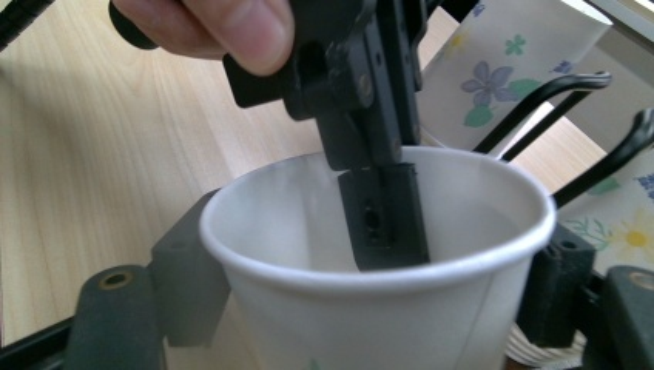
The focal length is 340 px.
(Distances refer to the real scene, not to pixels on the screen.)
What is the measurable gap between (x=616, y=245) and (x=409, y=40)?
115mm

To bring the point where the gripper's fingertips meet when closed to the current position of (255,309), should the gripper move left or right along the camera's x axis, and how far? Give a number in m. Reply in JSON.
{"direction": "left", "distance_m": 0.023}

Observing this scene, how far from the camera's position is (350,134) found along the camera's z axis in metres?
0.09

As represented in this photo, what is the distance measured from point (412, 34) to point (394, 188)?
2.46 inches

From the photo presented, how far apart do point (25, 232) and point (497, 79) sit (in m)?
0.23

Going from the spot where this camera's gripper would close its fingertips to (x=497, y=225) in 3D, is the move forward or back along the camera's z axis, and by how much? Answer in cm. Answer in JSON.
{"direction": "back", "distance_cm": 2.9}

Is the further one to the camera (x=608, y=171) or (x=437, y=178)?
(x=608, y=171)

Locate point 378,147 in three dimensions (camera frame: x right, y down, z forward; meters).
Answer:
(0.014, -0.010, 0.091)

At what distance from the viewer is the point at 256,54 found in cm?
7.0

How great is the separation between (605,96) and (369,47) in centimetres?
158.7

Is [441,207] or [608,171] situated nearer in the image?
[441,207]

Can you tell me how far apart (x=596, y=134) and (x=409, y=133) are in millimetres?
1571

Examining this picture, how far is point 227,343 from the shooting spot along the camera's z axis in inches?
5.89

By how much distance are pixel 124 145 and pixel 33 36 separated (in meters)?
0.11

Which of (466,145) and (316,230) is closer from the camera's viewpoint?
(316,230)

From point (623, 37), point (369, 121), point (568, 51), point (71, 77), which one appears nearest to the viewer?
point (369, 121)

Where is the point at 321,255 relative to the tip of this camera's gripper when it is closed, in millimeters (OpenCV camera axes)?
(-10, 16, 3)

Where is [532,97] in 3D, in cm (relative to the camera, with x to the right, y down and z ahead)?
(8.6, -3.6, 13.8)

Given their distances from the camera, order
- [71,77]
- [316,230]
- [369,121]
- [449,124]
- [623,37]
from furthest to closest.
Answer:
[623,37]
[71,77]
[449,124]
[316,230]
[369,121]

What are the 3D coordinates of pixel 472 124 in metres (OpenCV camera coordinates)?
(0.076, -0.032, 0.171)

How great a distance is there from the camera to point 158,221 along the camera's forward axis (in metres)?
0.17

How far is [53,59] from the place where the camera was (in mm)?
215

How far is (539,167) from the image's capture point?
35.1 cm

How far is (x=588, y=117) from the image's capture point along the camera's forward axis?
1.30 meters

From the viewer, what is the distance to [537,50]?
0.14m

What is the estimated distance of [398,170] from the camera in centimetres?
9.6

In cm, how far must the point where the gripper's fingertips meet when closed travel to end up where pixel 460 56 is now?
10.7
